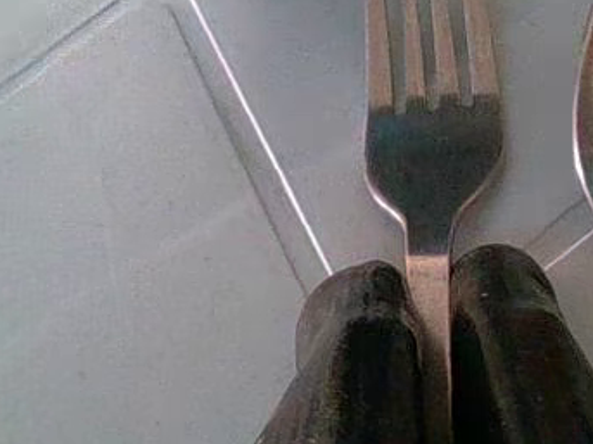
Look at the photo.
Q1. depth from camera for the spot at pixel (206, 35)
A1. Roughly 0.14 m.

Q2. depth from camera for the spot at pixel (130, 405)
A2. Roughly 0.12 m.

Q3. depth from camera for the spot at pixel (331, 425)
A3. Roughly 0.06 m.

